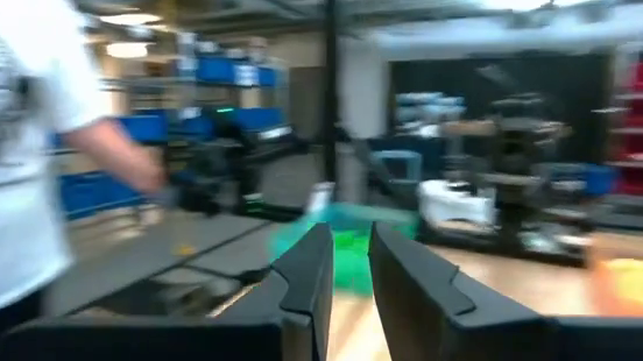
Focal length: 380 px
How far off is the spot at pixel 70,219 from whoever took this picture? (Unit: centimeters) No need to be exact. 294
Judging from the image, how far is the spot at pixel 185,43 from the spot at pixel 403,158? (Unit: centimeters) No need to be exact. 237
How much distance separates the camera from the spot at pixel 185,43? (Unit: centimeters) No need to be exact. 357
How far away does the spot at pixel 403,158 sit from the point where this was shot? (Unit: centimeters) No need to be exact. 275
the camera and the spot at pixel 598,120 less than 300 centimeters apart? No
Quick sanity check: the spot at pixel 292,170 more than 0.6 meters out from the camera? Yes
